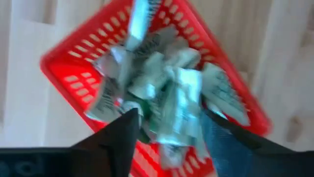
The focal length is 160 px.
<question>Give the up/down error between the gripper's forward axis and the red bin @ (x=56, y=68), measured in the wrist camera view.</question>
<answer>3.0cm up</answer>
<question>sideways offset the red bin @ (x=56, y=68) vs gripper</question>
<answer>8.7cm left</answer>
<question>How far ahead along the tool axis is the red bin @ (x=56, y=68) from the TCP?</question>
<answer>2.0cm</answer>
